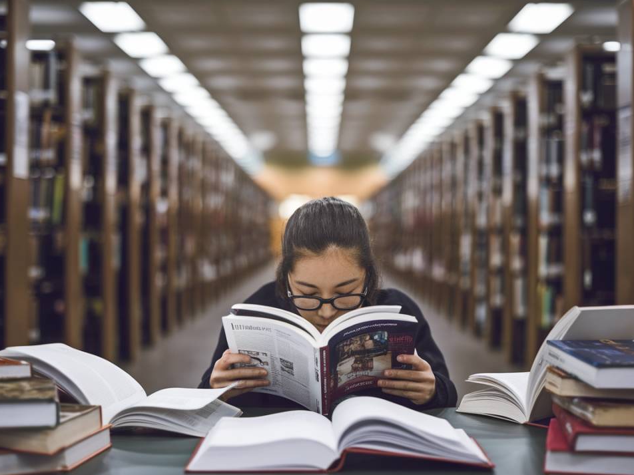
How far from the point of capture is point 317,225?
169 centimetres

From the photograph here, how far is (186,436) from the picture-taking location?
1.21m

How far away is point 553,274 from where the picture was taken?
490 centimetres

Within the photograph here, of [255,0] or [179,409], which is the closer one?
[179,409]

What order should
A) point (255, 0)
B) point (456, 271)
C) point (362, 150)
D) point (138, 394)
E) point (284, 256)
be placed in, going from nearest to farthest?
point (138, 394)
point (284, 256)
point (255, 0)
point (456, 271)
point (362, 150)

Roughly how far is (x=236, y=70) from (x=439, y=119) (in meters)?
4.47

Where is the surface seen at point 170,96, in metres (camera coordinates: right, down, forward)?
(-2.11, -2.03, 8.82)

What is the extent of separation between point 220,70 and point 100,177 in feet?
9.42

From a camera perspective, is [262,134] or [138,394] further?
[262,134]

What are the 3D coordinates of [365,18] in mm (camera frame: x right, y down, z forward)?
(433, -1936, 5449)

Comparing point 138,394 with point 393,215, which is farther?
point 393,215

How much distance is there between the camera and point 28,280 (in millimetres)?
3759

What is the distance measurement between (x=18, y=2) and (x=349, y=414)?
3425 millimetres

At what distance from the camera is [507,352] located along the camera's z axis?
5394 mm

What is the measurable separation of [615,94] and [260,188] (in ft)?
43.0

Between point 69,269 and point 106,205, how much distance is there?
0.75 meters

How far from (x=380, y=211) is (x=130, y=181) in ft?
37.4

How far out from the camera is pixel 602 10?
17.2 feet

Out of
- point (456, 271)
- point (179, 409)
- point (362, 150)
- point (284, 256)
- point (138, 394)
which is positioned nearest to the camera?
point (179, 409)

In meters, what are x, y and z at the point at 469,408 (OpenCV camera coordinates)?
(0.35, 0.39, 1.41)

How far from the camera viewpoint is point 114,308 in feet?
17.3

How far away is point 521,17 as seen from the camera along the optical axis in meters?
5.37

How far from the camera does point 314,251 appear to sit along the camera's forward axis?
1666 millimetres
